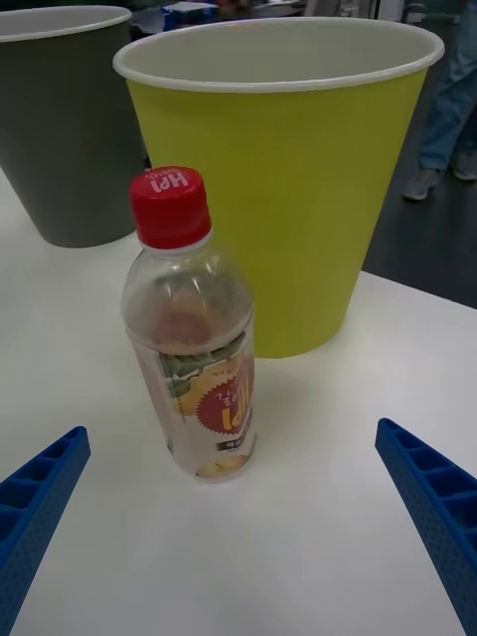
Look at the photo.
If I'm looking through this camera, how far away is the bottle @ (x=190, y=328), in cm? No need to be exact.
17cm
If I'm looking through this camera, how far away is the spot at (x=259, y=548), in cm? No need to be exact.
25cm
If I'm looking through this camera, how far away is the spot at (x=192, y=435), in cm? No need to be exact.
24cm
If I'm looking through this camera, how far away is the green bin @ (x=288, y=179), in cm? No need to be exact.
22cm
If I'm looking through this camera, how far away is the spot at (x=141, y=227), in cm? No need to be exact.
16cm
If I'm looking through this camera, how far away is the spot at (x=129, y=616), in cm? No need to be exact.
23cm
